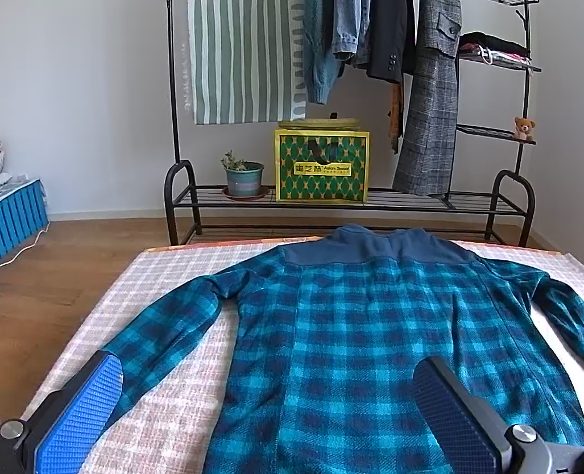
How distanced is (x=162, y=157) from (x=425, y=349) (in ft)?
5.170

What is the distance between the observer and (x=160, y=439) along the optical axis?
0.345 m

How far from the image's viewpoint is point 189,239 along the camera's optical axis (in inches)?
57.76

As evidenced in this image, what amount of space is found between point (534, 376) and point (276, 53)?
118.1 centimetres

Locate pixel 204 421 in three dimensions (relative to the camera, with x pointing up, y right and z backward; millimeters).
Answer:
(-223, -103, -371)

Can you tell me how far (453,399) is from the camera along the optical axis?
83 mm

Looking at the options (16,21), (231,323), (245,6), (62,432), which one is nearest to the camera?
(62,432)

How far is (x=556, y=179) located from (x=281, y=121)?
1387 mm

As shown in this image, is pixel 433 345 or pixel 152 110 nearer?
pixel 433 345

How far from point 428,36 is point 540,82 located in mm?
1083

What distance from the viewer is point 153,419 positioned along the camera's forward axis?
1.218 ft

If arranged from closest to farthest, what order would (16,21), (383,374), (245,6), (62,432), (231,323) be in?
1. (62,432)
2. (383,374)
3. (231,323)
4. (245,6)
5. (16,21)

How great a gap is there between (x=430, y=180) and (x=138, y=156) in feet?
4.568

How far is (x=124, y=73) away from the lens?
1.475 metres

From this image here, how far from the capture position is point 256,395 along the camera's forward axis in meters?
0.394

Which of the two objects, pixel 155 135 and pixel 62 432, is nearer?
pixel 62 432

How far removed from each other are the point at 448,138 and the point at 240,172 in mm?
767

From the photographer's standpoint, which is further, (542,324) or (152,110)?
(152,110)

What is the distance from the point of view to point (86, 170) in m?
1.697

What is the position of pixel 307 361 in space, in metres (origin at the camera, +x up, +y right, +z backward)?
(-0.164, 0.022, -0.445)

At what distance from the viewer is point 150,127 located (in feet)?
5.244

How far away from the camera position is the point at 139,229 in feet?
5.440

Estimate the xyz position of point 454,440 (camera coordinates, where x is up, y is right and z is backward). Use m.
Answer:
(-0.055, 0.046, -0.077)
